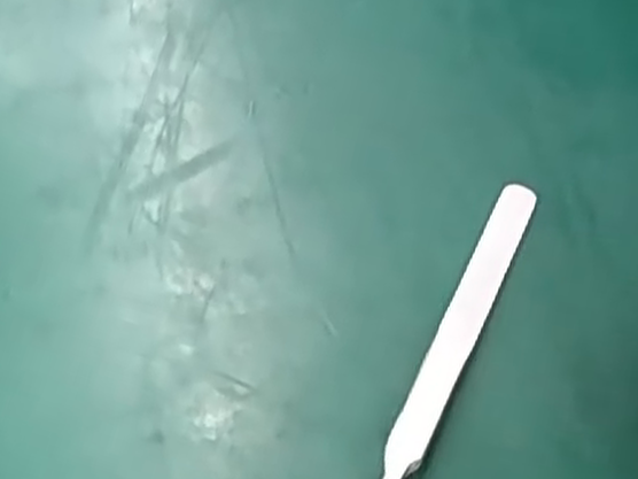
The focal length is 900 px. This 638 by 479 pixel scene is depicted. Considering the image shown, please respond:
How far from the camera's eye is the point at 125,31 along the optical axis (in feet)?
0.899

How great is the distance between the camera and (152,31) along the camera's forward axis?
0.274 m

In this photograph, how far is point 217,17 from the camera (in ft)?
0.905

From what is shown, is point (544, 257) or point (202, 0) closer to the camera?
point (544, 257)

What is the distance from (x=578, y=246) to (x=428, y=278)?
41 millimetres

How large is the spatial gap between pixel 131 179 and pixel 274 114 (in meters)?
0.046

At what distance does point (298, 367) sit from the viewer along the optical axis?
23.0 cm

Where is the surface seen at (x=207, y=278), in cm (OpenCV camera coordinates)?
(-3.0, 1.0, 23.8)

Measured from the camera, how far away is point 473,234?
251 millimetres

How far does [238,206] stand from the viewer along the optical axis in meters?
0.248

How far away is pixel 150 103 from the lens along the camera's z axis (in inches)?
10.26

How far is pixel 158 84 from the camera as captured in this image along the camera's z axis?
0.264m

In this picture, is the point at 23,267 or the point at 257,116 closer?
the point at 23,267

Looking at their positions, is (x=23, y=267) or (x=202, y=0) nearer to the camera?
(x=23, y=267)

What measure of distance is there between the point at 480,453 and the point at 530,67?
121 millimetres

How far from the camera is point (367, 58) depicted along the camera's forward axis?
0.275 m

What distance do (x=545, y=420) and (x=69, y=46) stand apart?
173 millimetres

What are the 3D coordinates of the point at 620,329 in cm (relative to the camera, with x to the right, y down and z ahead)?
(7.6, 2.3, 23.8)

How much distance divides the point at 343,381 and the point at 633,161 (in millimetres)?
106

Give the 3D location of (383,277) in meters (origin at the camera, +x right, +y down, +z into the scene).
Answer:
(0.017, 0.010, 0.244)

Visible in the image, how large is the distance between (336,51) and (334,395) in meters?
0.107
